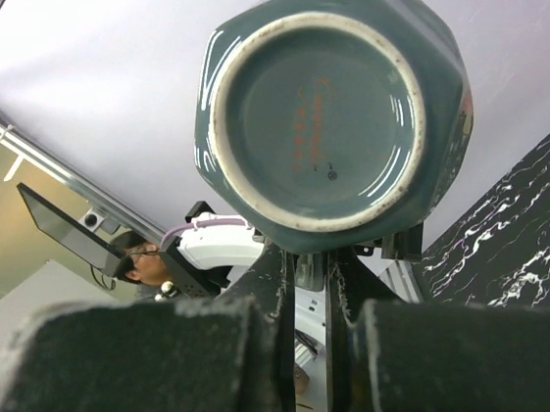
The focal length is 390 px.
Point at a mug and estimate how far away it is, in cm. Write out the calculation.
Pixel: (334, 111)
Edges: (196, 145), (467, 77)
Size in pixels = √((467 − 196)² + (145 − 77)²) = 279 px
Physical size ≈ 6.4 cm
Depth = focal length × physical size ÷ size in pixels = 390 × 6.4 ÷ 279 = 8.9 cm
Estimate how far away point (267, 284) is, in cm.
8.7
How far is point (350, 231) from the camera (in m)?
0.09
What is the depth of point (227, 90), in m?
0.08
